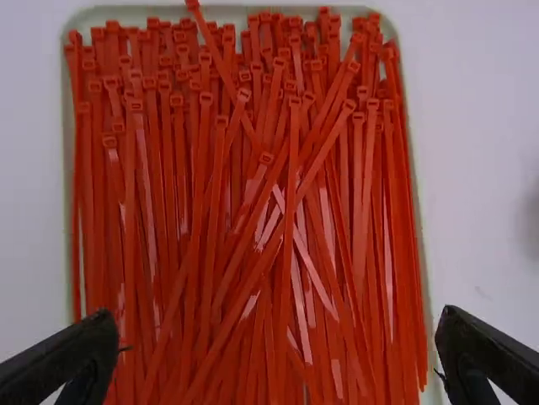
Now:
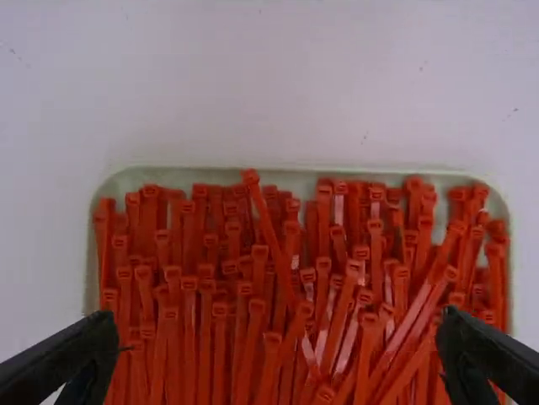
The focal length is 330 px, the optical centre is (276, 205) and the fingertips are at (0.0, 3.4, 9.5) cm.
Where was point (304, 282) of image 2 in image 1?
[242, 81]
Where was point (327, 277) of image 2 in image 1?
[260, 77]
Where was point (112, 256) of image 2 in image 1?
[83, 77]
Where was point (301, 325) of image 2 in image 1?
[242, 106]
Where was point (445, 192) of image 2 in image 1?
[348, 22]
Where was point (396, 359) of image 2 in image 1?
[321, 132]
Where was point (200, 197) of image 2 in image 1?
[154, 28]
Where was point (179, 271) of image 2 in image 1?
[141, 74]
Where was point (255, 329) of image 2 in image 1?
[206, 117]
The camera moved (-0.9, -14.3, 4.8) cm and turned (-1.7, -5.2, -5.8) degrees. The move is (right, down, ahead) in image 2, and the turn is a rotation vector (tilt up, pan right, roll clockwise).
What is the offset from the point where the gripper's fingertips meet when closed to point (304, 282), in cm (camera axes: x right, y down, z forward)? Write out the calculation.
Match in image 1: (242, 81)
Lens distortion: small
With the camera's turn undone = (242, 81) rotated by (1.7, 5.2, 5.8) degrees = (285, 69)
Parallax in y = 69 - 282 = -213 px
Pixels from centre = 69 - 205 = -136 px
Depth = (focal length * move down - pixels from centre * move ahead) / parallax = (330 * (-14.3) - (-136) * 4.8) / (-213) = (-4719 - (-652.8)) / (-213) = -4066.2 / (-213) = 19.1 cm
Right of the camera = (x - centre x) * depth / focal length = (304 - 276) * 19.1 / 330 = 1.6 cm
Down from the camera = (y - centre y) * depth / focal length = (282 - 205) * 19.1 / 330 = 4.5 cm
From the fingertips = (right, down, depth) - fingertips = (1.6, 4.5, 19.1) - (0.0, 3.4, 9.5) = (1.6, 1.1, 9.6) cm
Between the fingers? no
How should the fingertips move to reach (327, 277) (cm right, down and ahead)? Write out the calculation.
Match in image 1: (260, 77)
Lens distortion: small
With the camera's turn undone = (260, 77) rotated by (1.7, 5.2, 5.8) degrees = (304, 66)
Parallax in y = 66 - 277 = -211 px
Pixels from centre = 66 - 205 = -139 px
Depth = (focal length * move down - pixels from centre * move ahead) / parallax = (330 * (-14.3) - (-139) * 4.8) / (-211) = (-4719 - (-667.2)) / (-211) = -4051.8 / (-211) = 19.2 cm
Right of the camera = (x - centre x) * depth / focal length = (327 - 276) * 19.2 / 330 = 3.0 cm
Down from the camera = (y - centre y) * depth / focal length = (277 - 205) * 19.2 / 330 = 4.2 cm
From the fingertips = (right, down, depth) - fingertips = (3.0, 4.2, 19.2) - (0.0, 3.4, 9.5) = (3.0, 0.8, 9.7) cm
Between the fingers? no
